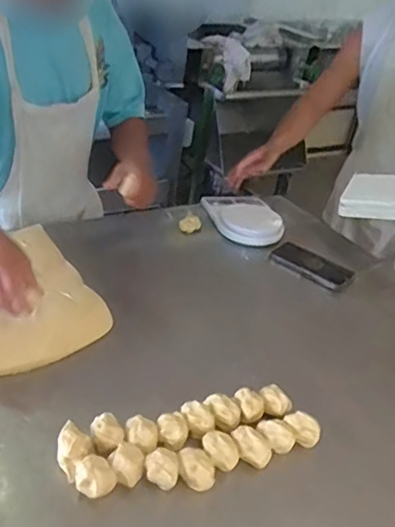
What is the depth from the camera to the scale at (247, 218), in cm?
128.3
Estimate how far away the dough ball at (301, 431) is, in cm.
79.6
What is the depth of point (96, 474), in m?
0.668
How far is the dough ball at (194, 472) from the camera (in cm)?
72.4
